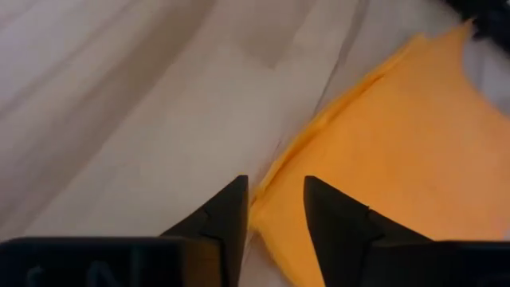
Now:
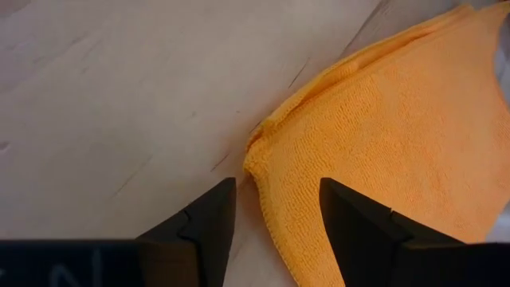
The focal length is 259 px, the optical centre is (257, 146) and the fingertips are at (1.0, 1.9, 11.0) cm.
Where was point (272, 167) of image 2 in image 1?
[272, 220]
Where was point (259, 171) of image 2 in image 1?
[260, 226]
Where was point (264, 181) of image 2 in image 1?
[266, 232]
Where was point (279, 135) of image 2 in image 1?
[270, 195]
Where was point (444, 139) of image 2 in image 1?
[430, 153]
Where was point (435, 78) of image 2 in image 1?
[405, 104]
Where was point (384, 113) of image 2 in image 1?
[362, 148]
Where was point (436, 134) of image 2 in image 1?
[418, 152]
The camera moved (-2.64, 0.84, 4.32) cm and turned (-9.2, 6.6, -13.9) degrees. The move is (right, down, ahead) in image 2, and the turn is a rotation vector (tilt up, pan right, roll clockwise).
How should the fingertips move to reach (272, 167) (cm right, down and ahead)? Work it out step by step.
Match in image 1: (272, 220)
Lens distortion: small
Without the rotation = (272, 220) rotated by (9.2, -6.6, 13.9) degrees = (230, 175)
Parallax in x = 230 - 272 = -42 px
Pixels from centre = 230 - 257 = -27 px
Depth = (focal length · move right - pixels from centre · move ahead) / parallax = (259 · (-2.64) - (-27) · 4.32) / (-42) = (-683.76 - (-116.64)) / (-42) = -567.12 / (-42) = 13.5 cm
Right of the camera = (x - centre x) · depth / focal length = (272 - 257) · 13.5 / 259 = 0.8 cm
Down from the camera = (y - centre y) · depth / focal length = (167 - 146) · 13.5 / 259 = 1.1 cm
From the fingertips = (right, down, depth) - fingertips = (0.8, 1.1, 13.5) - (1.0, 1.9, 11.0) = (-0.2, -0.8, 2.5) cm
Between the fingers? no
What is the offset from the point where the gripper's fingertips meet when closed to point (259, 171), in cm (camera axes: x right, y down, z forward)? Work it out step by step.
Match in image 1: (260, 226)
Lens distortion: small
Without the rotation = (260, 226) rotated by (9.2, -6.6, 13.9) degrees = (217, 178)
Parallax in x = 217 - 259 = -42 px
Pixels from centre = 217 - 257 = -40 px
Depth = (focal length · move right - pixels from centre · move ahead) / parallax = (259 · (-2.64) - (-40) · 4.32) / (-42) = (-683.76 - (-172.8)) / (-42) = -510.96 / (-42) = 12.2 cm
Right of the camera = (x - centre x) · depth / focal length = (259 - 257) · 12.2 / 259 = 0.1 cm
Down from the camera = (y - centre y) · depth / focal length = (171 - 146) · 12.2 / 259 = 1.2 cm
From the fingertips = (right, down, depth) - fingertips = (0.1, 1.2, 12.2) - (1.0, 1.9, 11.0) = (-0.9, -0.7, 1.2) cm
Between the fingers? maybe
